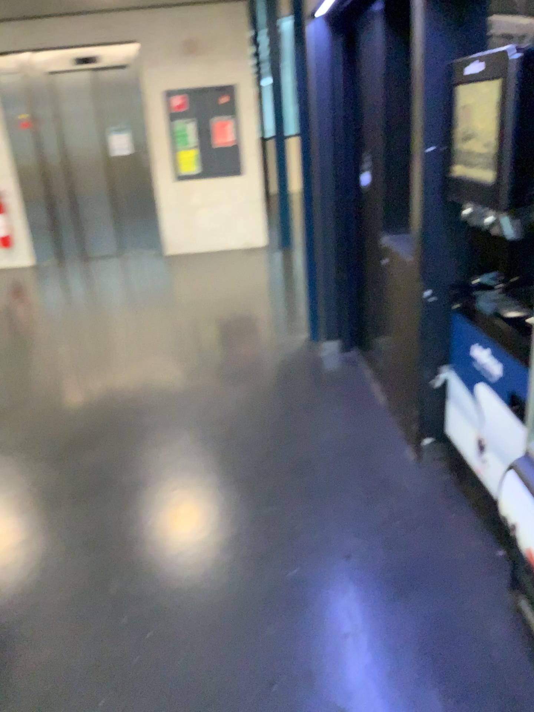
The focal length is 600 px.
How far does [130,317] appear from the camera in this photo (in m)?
4.96

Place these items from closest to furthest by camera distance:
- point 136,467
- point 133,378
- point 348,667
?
point 348,667
point 136,467
point 133,378

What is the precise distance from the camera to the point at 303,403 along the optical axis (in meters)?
3.19

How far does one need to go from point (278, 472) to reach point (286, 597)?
2.41ft

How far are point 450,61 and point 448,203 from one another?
1.52ft

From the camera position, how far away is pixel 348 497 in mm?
2355

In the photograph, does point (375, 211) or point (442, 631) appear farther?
point (375, 211)

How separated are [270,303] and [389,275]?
2432mm

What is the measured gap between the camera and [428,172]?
212 centimetres

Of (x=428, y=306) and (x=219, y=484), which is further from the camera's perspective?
(x=219, y=484)

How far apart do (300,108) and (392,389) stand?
5.47ft

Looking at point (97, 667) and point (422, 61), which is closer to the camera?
point (97, 667)

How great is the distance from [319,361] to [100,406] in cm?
134

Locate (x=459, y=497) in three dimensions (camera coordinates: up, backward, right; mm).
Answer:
(-574, -2291, 740)

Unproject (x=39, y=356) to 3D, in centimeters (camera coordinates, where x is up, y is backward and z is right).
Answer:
(-5, -420, -159)

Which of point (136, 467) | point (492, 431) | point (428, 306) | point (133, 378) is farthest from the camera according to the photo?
point (133, 378)

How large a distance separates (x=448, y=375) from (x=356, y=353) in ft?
5.21

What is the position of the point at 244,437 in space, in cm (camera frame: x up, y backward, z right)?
(-43, -289, -10)

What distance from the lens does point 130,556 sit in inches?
83.3

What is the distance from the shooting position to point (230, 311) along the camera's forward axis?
4895 millimetres

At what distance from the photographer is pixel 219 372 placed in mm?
3680

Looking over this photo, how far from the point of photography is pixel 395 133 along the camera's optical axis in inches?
101

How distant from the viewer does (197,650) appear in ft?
5.59
